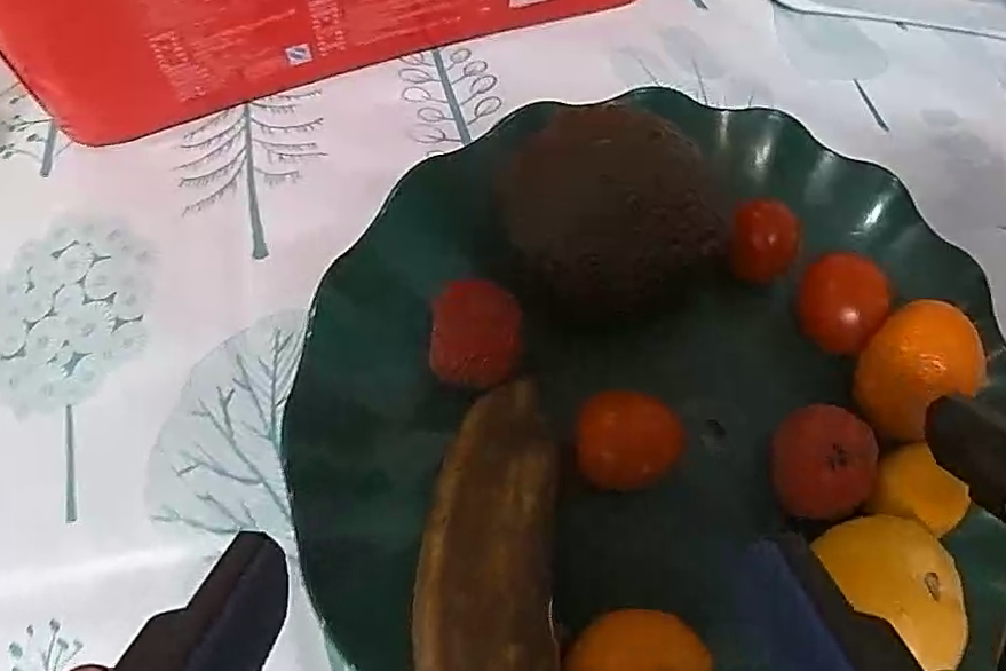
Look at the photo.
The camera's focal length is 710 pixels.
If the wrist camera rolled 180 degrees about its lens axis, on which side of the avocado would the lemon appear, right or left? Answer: Left.
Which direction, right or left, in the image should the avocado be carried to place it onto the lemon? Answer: Right.
